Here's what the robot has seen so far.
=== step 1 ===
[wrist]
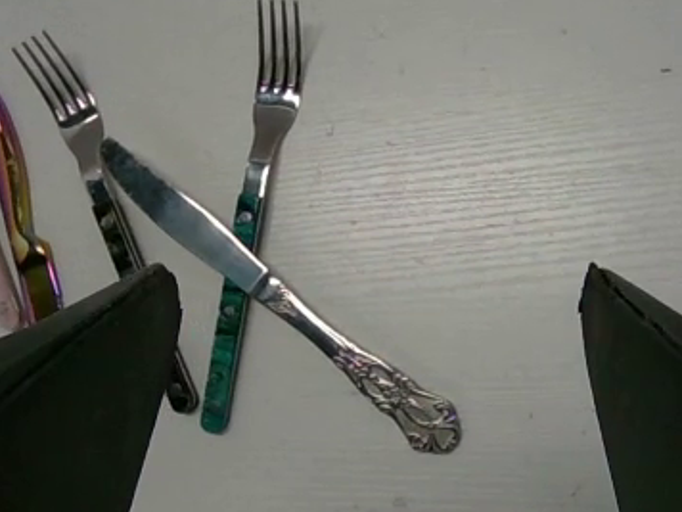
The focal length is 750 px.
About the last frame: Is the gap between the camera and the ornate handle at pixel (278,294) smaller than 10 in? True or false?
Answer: False
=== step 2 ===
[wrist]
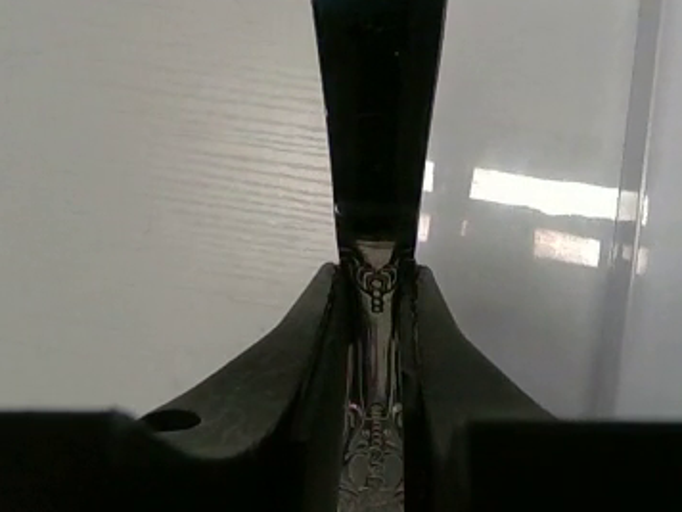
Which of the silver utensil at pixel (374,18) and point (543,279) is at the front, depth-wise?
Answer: silver utensil at pixel (374,18)
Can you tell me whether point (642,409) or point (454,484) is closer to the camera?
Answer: point (454,484)
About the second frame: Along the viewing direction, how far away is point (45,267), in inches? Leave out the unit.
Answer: 10.4
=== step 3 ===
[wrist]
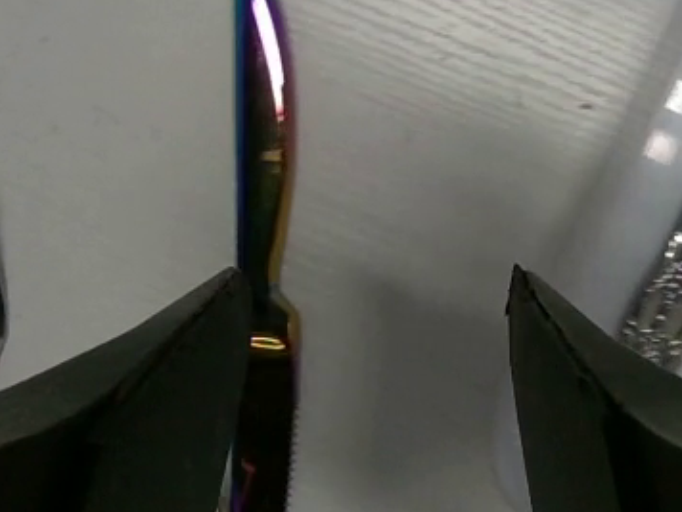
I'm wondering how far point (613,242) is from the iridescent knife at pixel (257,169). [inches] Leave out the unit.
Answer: 4.2
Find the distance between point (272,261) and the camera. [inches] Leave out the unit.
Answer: 9.2
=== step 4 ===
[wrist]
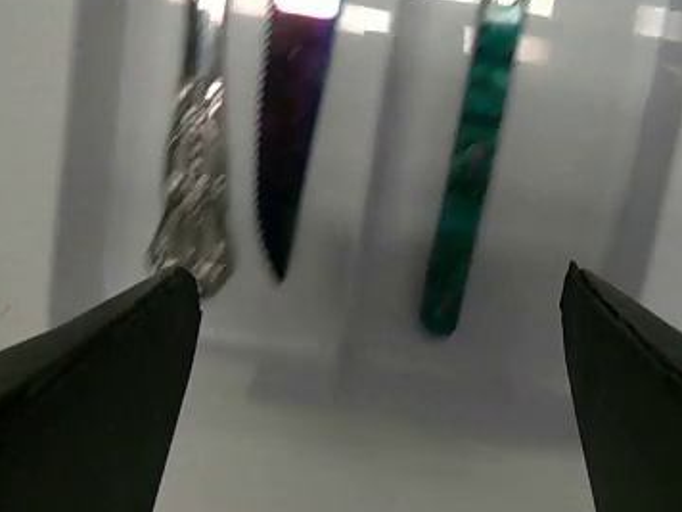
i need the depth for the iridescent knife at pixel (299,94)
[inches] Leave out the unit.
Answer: 8.9
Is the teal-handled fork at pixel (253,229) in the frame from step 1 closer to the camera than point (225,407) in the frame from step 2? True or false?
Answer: False
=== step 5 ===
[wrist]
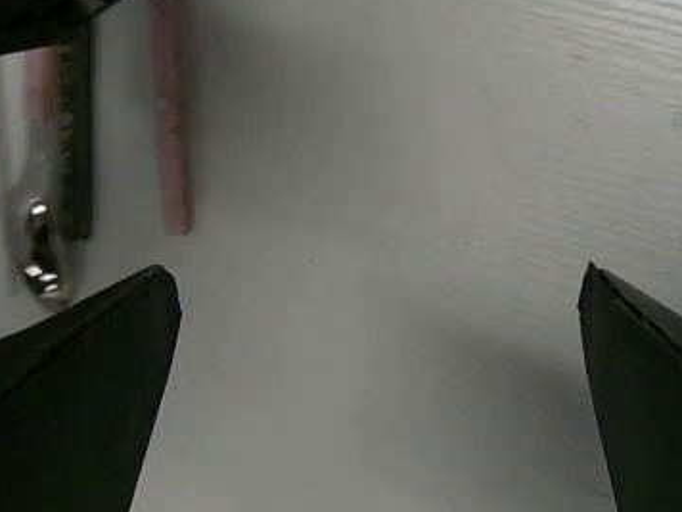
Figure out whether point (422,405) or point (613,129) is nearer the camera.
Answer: point (613,129)
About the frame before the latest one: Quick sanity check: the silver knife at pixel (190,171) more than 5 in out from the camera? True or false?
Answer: True
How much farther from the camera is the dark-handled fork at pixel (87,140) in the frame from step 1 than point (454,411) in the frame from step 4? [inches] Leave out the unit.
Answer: 6.3
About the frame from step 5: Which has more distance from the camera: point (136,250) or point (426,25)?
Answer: point (136,250)
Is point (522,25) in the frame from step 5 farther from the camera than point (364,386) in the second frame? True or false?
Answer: True
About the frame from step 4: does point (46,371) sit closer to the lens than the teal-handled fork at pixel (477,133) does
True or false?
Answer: True
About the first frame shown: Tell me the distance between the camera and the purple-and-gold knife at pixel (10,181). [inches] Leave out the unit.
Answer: 16.4
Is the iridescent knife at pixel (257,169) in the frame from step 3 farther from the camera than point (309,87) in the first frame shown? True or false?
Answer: False
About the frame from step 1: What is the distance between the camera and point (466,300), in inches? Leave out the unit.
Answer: 13.7
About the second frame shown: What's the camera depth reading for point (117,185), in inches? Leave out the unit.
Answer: 10.2
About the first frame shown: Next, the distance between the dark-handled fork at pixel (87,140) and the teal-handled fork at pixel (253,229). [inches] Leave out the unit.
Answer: 4.4
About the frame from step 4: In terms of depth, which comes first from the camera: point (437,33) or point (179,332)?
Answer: point (179,332)
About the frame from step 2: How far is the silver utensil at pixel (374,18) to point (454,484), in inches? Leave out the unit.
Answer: 2.7
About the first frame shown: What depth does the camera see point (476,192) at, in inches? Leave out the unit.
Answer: 13.9
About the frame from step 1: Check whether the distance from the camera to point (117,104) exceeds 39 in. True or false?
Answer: False
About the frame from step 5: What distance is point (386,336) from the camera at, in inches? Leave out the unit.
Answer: 11.6
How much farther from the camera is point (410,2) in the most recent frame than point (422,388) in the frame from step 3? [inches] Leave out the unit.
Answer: 1.5
